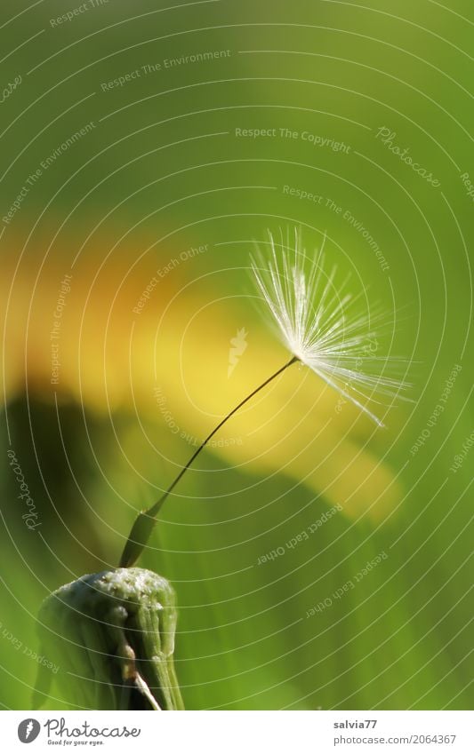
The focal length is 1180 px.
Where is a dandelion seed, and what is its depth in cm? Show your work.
Position in the image: (307, 342)
Endpoints: (128, 566), (344, 283)
Span in the image = sqrt((344 - 128)**2 + (566 - 283)**2) = 356 px
Actual span ~ 1.6 cm
Depth = focal length * actual span / span in the image = 1180 * 1.6 / 356 = 5.3 cm
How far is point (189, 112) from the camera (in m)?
0.053
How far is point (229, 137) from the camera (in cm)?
5.3
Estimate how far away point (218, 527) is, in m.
0.053
